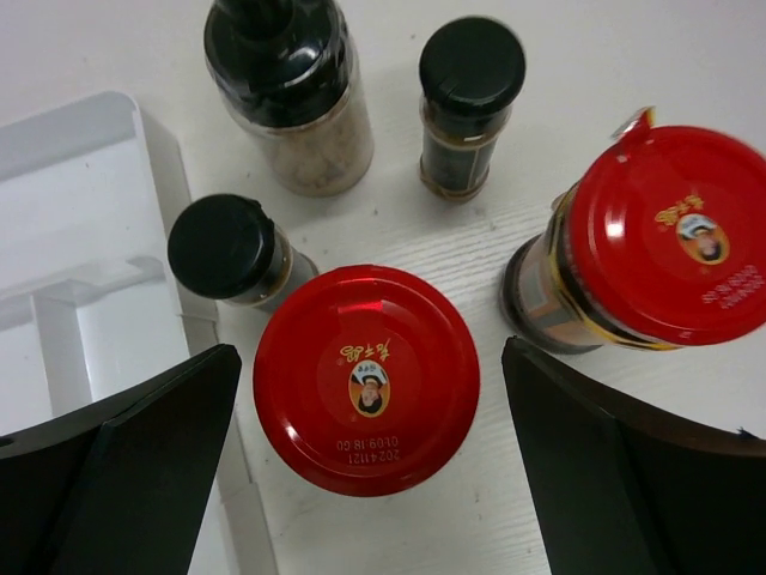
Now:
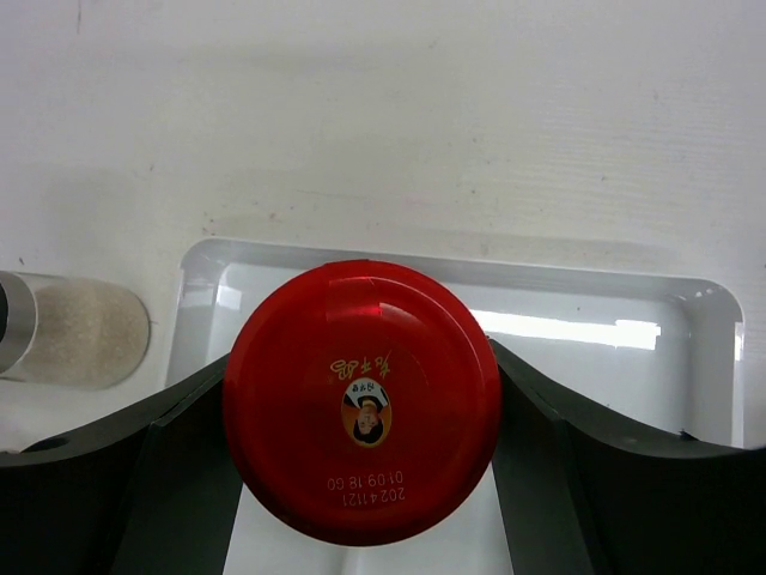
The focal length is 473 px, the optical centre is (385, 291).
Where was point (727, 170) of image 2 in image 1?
[171, 18]
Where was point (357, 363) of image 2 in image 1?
moved
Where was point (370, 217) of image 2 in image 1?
out of view
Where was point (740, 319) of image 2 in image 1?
[134, 108]
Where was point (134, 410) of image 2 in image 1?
on the gripper
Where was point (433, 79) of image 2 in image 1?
out of view
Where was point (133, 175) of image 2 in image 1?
out of view
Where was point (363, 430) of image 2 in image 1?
moved
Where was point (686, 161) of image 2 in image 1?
[140, 22]
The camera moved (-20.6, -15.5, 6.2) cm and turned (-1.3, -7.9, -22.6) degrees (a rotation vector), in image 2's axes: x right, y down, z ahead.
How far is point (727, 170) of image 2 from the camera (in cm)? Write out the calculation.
In image 1: (171, 18)
Lens distortion: small
With the camera's turn undone = (171, 18) rotated by (1.3, 7.9, 22.6) degrees = (360, -34)
Parallax in x = 360 - 727 = -367 px
Pixels from centre = 360 - 385 = -25 px
Depth = (focal length * move right - pixels from centre * move ahead) / parallax = (473 * (-20.6) - (-25) * 6.2) / (-367) = (-9743.8 - (-155)) / (-367) = -9588.8 / (-367) = 26.1 cm
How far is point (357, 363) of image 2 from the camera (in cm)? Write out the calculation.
In image 1: it moved, so can't triangulate
Estimated depth: about 11.0 cm
